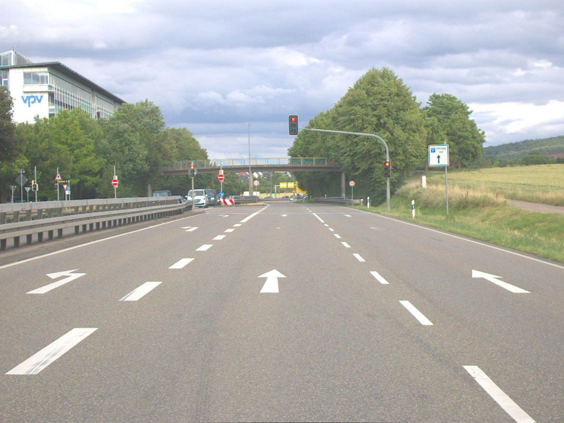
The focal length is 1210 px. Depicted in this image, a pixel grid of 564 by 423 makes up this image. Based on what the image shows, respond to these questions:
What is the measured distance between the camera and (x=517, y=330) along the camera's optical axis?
1295 centimetres

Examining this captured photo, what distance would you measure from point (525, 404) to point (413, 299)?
7813 millimetres

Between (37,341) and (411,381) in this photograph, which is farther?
(37,341)

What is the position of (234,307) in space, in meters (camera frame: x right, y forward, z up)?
(-0.59, 15.00, -1.19)

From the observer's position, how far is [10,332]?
12612mm

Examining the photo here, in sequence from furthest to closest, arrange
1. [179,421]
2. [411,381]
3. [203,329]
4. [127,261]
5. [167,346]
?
[127,261] > [203,329] > [167,346] > [411,381] > [179,421]

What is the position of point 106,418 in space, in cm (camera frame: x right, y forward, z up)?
(-114, 783, -133)

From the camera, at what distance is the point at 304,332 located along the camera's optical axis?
1248 centimetres

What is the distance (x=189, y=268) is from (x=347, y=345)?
11.2 meters

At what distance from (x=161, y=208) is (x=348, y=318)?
3936cm

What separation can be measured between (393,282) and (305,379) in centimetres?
970

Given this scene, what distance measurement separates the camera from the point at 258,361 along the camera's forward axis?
10.5 m

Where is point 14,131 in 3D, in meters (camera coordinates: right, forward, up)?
(-15.75, 71.34, 4.70)

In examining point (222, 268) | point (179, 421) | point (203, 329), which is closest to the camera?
point (179, 421)

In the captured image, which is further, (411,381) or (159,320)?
(159,320)

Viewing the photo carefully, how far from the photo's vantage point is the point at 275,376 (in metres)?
9.57

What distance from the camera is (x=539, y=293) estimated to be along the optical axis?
17.3 metres

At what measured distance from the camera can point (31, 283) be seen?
61.4ft

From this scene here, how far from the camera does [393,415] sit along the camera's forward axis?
803 cm

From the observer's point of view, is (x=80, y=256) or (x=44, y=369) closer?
(x=44, y=369)

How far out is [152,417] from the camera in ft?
25.7

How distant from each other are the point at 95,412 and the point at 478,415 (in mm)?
2555

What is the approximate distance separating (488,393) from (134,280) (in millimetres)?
11425
